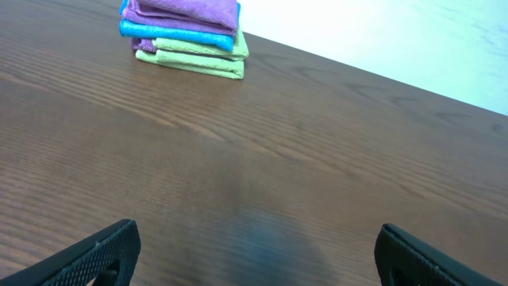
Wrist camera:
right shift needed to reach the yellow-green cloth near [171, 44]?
no

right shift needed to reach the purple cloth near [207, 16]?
no

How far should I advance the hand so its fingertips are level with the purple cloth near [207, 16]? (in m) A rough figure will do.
0.32 meters

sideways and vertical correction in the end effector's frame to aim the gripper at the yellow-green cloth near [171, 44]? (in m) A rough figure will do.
left by 0.12 meters, up by 0.04 meters

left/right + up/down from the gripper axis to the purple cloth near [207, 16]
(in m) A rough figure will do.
left by 0.07 meters, up by 0.07 meters

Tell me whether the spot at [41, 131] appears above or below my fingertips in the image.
above

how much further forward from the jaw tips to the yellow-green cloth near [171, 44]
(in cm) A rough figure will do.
32 centimeters

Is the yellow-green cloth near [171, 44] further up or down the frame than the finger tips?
up

